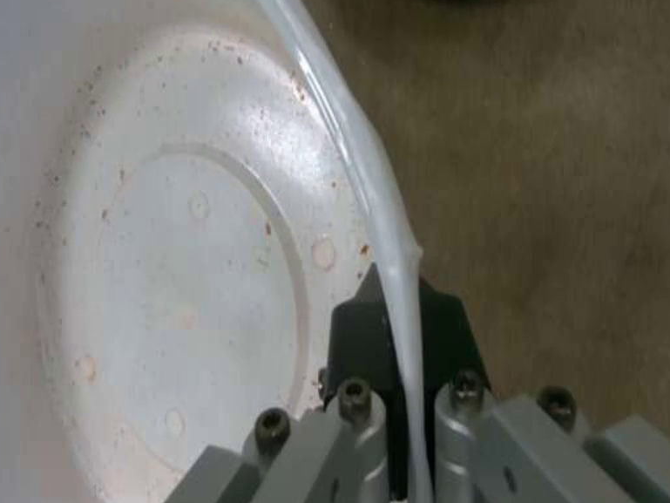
How far away from the viewer does the surface at (315, 221) sit? Use a full sentence.
=> Seen from the camera, the surface at (315, 221) lies at a depth of 17.4cm.
How far away from the viewer does the white container at (179, 269) sit? Use a full sentence.
=> Seen from the camera, the white container at (179, 269) lies at a depth of 19.6cm.
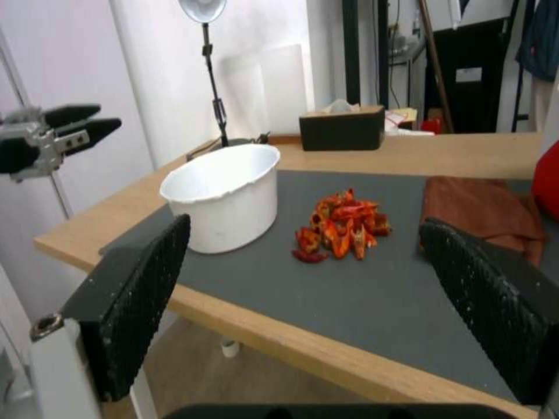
How far away from the viewer does the towel at (483, 210) sit? Use a full sentence.
=> Seen from the camera, the towel at (483, 210) lies at a depth of 43.9cm.
How far away from the viewer does the surface at (506, 291) sit? Use a full sentence.
=> Seen from the camera, the surface at (506, 291) lies at a depth of 7.7cm.
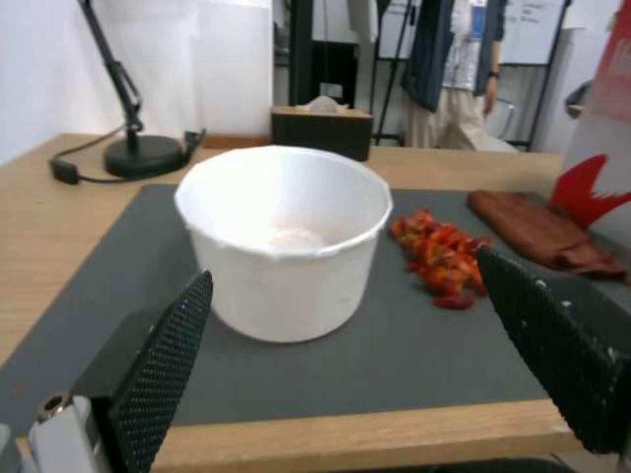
How far away from the viewer does the surface at (302, 41) sit? Use a full sentence.
=> Seen from the camera, the surface at (302, 41) lies at a depth of 86.6cm.
How far away from the viewer does the container at (286, 237) sit? Use a full sentence.
=> Seen from the camera, the container at (286, 237) lies at a depth of 45.7cm.
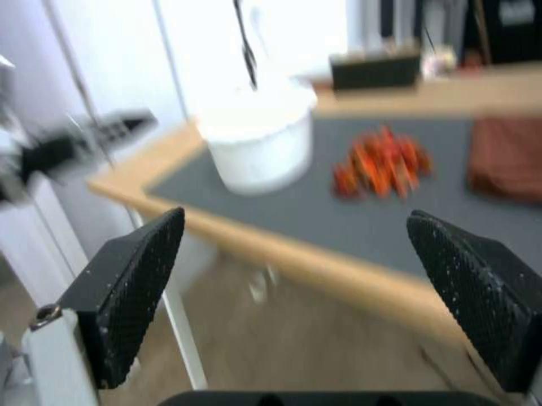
How far away from the viewer does the surface at (365, 344) sit? Use a full sentence.
=> Seen from the camera, the surface at (365, 344) lies at a depth of 107.9cm.
How far away from the viewer does the surface at (416, 277) sit? Use a full sentence.
=> Seen from the camera, the surface at (416, 277) lies at a depth of 28.6cm.
